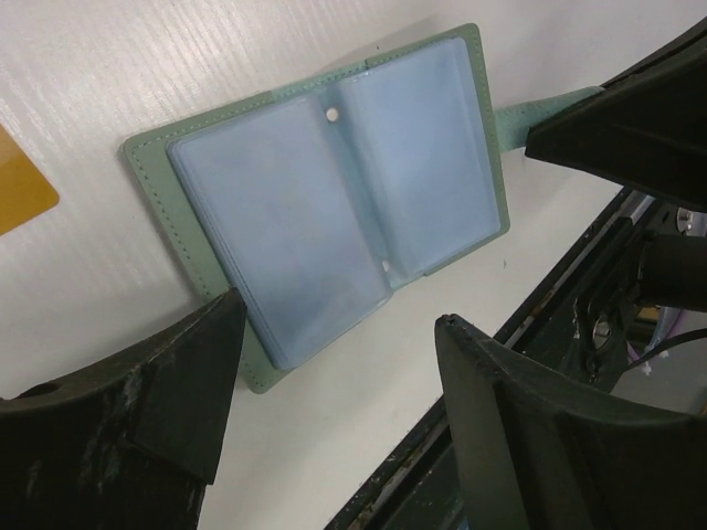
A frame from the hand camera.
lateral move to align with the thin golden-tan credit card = left 8.9 centimeters
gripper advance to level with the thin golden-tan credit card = 1.5 centimeters
